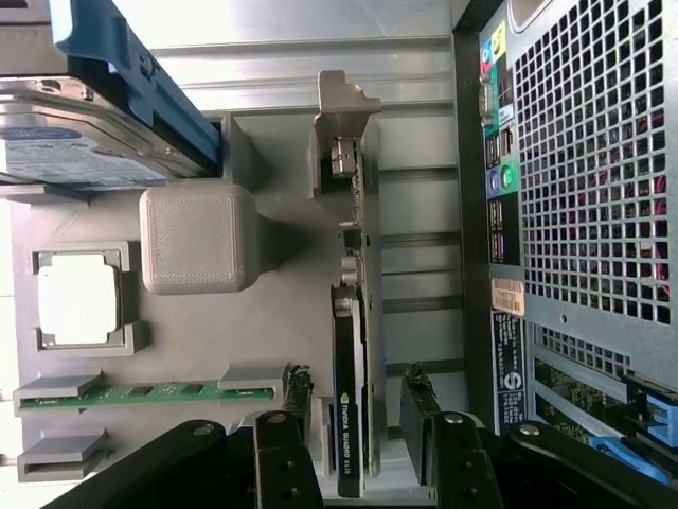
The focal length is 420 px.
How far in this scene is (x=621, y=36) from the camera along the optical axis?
0.130m

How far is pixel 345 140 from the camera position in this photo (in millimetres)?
166

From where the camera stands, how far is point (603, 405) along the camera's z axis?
0.532 feet

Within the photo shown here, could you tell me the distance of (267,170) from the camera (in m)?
0.249

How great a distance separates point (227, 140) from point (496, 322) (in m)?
0.179

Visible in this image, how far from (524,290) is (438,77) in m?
0.139

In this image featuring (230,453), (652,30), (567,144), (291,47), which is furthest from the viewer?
(291,47)

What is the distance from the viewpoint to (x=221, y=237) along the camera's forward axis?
10.9cm

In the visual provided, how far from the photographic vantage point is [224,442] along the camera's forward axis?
9.5cm

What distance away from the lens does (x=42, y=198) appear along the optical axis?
0.224 meters

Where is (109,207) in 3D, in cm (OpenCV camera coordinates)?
(-13.4, -3.1, 24.3)

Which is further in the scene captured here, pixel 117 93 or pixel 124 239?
pixel 124 239

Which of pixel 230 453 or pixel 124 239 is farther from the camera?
pixel 124 239

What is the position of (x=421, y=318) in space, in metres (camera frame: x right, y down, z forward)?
(0.051, 0.036, 0.257)

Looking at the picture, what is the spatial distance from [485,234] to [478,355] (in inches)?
2.81

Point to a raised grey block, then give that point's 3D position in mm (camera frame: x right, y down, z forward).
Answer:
(196, 238), at (-37, -6, 109)

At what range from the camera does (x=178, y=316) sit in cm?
24.7

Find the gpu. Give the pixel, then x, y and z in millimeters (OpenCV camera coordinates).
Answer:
(352, 319), at (6, 25, 176)

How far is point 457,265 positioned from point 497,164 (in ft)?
0.213
